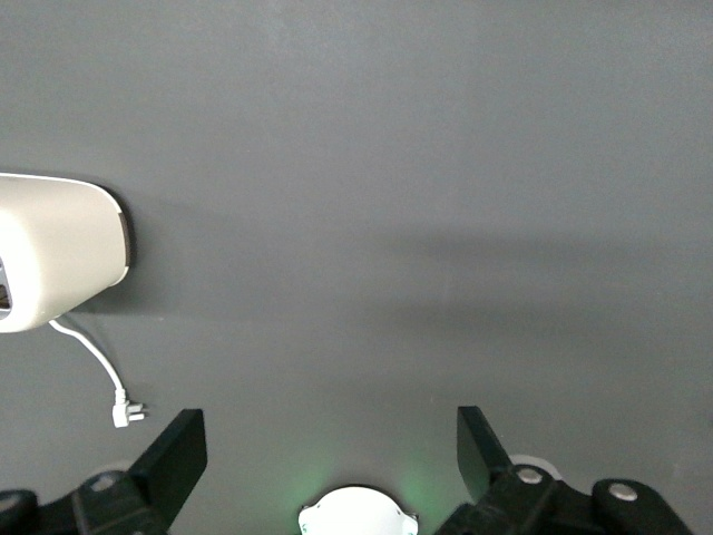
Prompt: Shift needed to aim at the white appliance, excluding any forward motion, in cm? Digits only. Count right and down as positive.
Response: [-28.9, -6.1]

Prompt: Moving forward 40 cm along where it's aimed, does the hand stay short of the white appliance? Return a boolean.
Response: False

